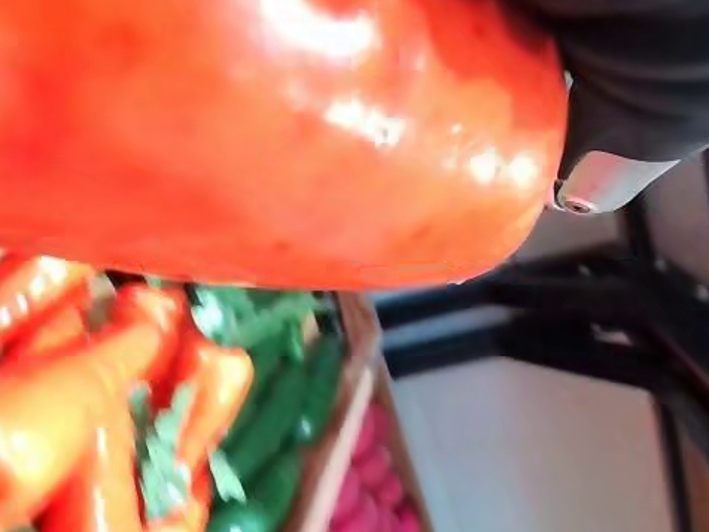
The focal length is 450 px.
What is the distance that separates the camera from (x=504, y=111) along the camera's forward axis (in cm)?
6.5

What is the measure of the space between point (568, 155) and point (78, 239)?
7.6 centimetres

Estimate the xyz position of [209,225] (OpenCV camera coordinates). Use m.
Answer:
(-0.020, -0.005, 0.061)

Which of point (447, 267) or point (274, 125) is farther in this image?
point (447, 267)

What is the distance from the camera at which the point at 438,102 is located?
61mm

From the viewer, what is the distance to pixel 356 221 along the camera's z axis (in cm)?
6.5

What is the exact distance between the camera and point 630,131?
0.065 meters

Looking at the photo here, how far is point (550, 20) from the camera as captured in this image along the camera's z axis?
0.059m

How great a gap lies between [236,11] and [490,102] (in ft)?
0.119

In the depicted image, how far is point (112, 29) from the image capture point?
48mm

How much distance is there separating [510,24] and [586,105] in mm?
17

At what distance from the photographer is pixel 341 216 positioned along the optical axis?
0.211 feet

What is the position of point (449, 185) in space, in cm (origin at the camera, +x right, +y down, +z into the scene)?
(1.4, -1.2, 6.6)

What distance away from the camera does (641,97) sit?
2.29 inches

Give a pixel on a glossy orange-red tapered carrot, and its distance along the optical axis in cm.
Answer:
(175, 72), 5.1 cm
